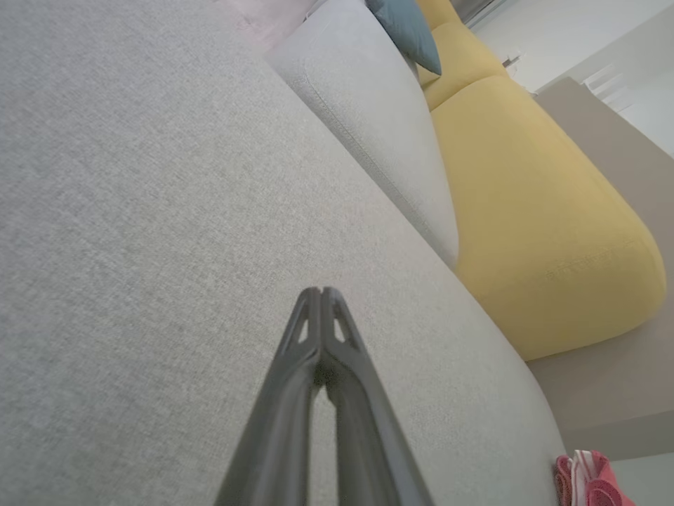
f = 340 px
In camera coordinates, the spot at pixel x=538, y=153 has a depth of 945 mm.
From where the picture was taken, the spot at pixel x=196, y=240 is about 184 mm away.
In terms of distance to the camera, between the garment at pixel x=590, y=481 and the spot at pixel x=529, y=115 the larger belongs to the spot at pixel x=529, y=115.
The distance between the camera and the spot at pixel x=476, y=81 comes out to 1506 mm.
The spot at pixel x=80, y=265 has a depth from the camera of 135 mm.
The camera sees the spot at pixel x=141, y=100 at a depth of 199 mm.
